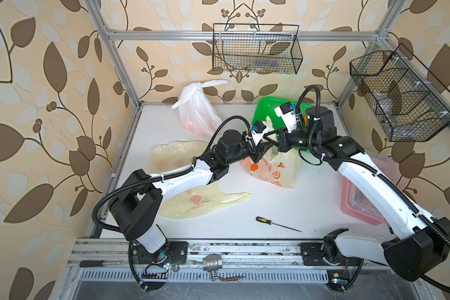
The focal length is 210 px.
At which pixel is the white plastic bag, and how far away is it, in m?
(199, 116), 1.002 m
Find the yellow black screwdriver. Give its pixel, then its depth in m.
(263, 220), 0.820 m
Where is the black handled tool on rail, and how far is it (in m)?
(96, 263), 0.730 m
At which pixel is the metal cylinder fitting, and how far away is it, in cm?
(212, 262), 70.0 cm
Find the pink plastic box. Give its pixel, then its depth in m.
(352, 204), 0.786 m
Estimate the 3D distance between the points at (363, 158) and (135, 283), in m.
0.789
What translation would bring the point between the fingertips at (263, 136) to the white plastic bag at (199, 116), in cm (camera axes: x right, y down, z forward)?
-25.4, -7.8, 27.0
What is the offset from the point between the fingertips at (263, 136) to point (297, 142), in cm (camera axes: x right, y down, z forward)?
8.3, 1.3, -10.2
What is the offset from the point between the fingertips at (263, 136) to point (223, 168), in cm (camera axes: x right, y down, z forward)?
-13.7, 9.0, -10.2
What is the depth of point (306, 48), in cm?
98.6
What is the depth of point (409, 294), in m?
0.690
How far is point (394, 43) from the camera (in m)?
0.870
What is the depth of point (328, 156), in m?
0.525
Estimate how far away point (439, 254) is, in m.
0.412
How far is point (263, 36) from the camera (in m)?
0.922
